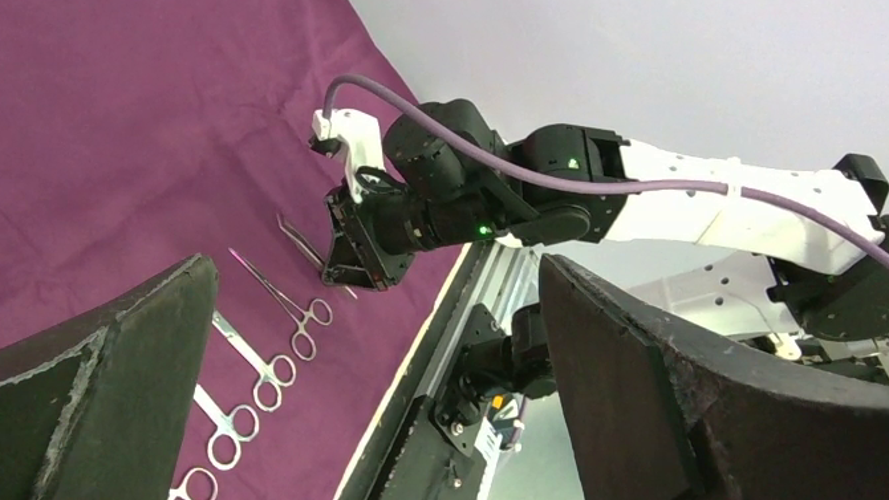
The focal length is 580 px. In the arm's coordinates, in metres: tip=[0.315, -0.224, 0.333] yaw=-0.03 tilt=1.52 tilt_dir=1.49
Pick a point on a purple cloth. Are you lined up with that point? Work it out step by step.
Purple cloth: pixel (81, 31)
Where the gripper would land if it went straight down: (11, 450)
Error right in the picture ≈ -0.059 m (as if seen from straight overhead; perspective puts the point's pixel right of the landing spot)
Error up in the picture ≈ 0.321 m
Picture right, in the arm's axes = (cos(yaw), sin(yaw)) = (cos(-0.03), sin(-0.03)) = (1.000, -0.030)
Picture up, in the arm's axes = (-sin(yaw), cos(yaw)) = (0.030, 1.000)
Move = error right * picture right + error up * picture up = -0.059 * (1.000, -0.030) + 0.321 * (0.030, 1.000) = (-0.049, 0.323) m
New position = tip + move = (0.315, -0.224) + (-0.049, 0.323) = (0.266, 0.099) m
Distance to move = sqrt((-0.049)^2 + 0.323^2) = 0.327 m
Lined up (within 0.02 m)? 0.327 >= 0.02, so no
